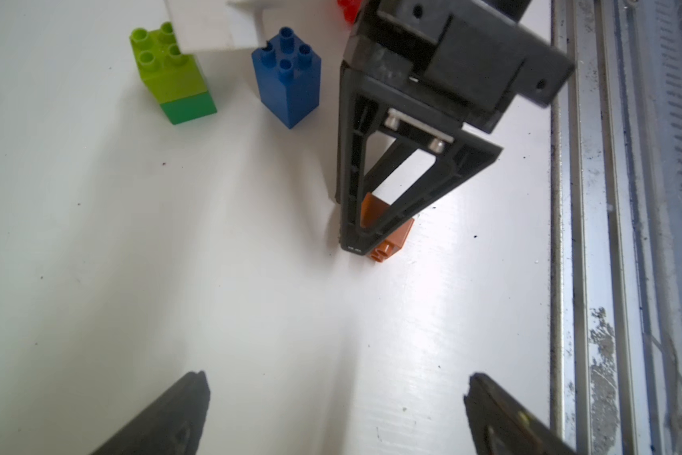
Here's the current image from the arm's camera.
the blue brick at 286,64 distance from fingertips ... 167 millimeters
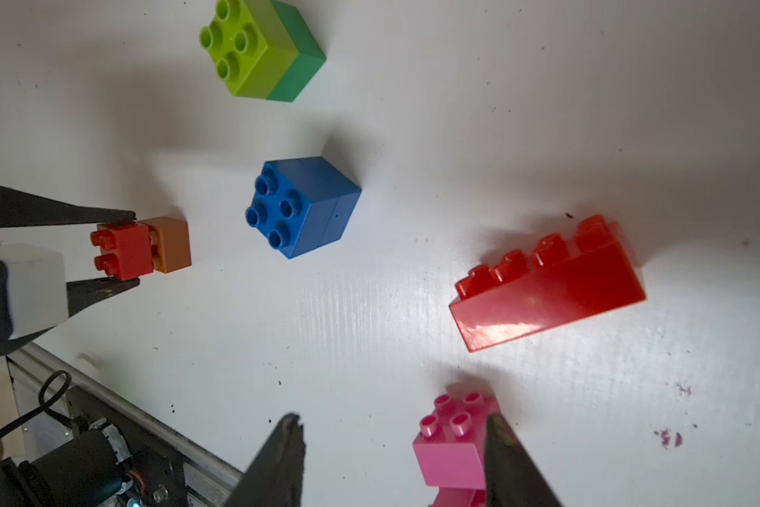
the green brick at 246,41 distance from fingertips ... 153 millimeters
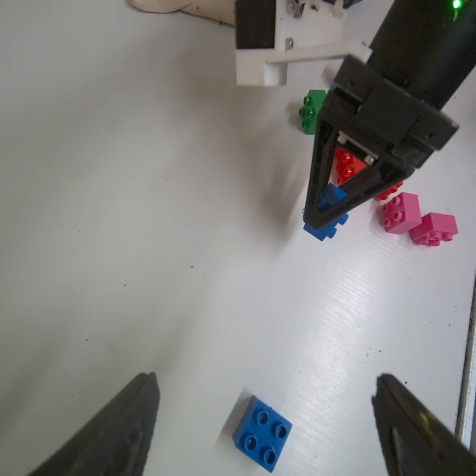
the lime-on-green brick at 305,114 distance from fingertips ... 280 millimeters
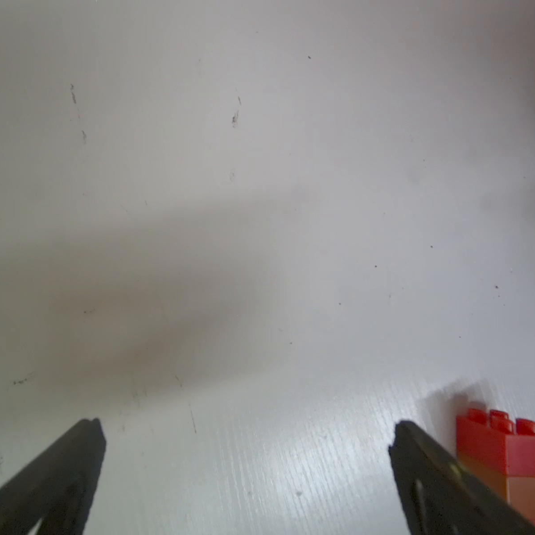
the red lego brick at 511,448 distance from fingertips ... 162 millimeters
